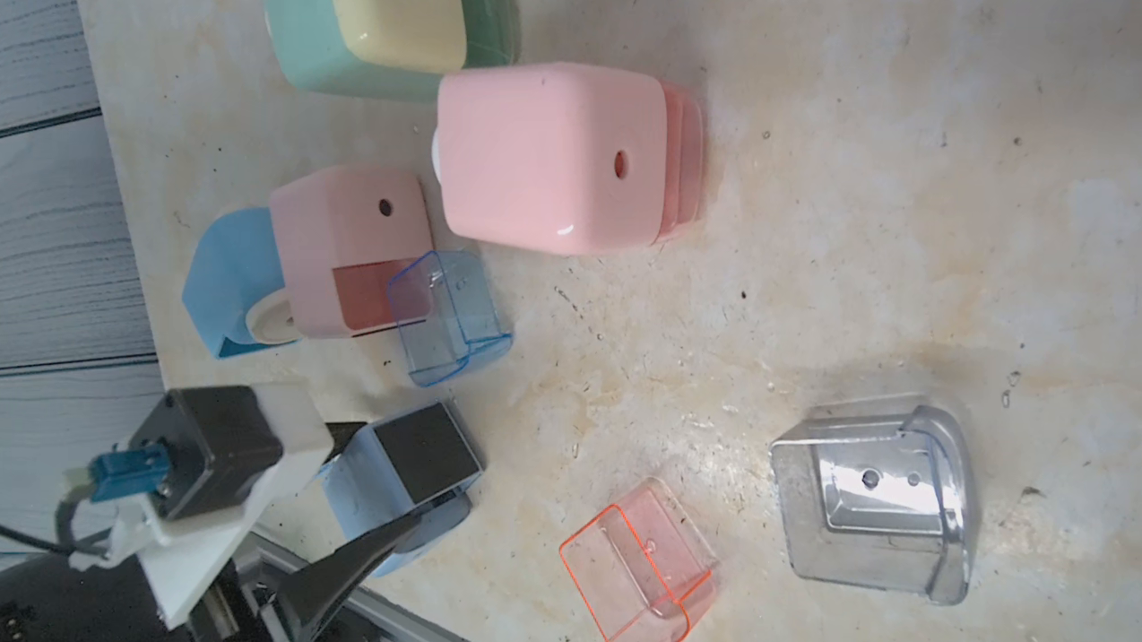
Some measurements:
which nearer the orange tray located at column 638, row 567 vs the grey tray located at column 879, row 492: the grey tray
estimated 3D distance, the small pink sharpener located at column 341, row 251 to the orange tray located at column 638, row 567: 0.20m
